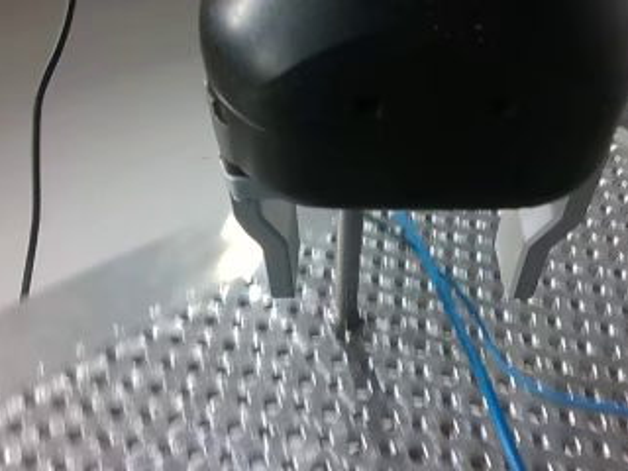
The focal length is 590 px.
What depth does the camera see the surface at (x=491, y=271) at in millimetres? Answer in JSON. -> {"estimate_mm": 346}
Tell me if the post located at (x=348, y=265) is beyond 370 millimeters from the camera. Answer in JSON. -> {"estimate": false}
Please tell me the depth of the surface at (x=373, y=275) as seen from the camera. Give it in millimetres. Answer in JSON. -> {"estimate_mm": 345}
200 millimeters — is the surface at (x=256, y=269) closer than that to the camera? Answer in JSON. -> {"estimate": false}
